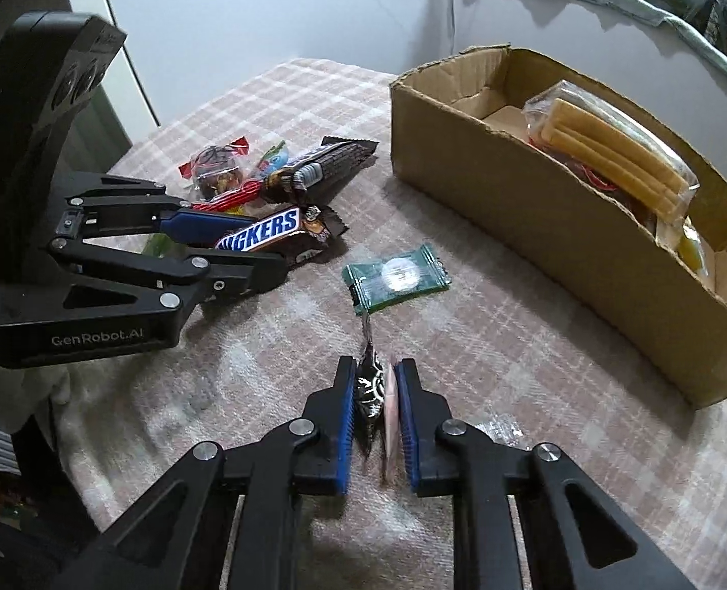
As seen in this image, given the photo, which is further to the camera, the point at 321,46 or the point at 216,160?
the point at 321,46

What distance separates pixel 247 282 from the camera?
129 millimetres

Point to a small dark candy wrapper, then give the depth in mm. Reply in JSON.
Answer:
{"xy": [371, 389], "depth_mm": 107}

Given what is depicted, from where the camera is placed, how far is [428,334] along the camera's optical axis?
133mm

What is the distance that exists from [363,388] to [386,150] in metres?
0.160

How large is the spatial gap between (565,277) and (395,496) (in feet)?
0.407

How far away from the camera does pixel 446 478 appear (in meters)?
0.062

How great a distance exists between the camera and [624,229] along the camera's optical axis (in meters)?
0.083

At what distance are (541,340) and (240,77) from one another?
43.2 centimetres

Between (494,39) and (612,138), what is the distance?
56.2 cm

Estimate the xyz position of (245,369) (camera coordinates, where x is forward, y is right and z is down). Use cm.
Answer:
(12.9, -5.2, 3.3)

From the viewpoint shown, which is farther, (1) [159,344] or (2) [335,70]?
(2) [335,70]

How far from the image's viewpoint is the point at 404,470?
0.104 metres

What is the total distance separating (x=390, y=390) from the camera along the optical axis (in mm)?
107

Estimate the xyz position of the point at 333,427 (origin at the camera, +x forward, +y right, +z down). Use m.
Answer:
(0.078, -0.008, 0.035)

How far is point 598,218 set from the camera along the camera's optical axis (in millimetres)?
91

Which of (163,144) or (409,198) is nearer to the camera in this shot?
(409,198)

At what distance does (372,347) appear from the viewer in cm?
13.0
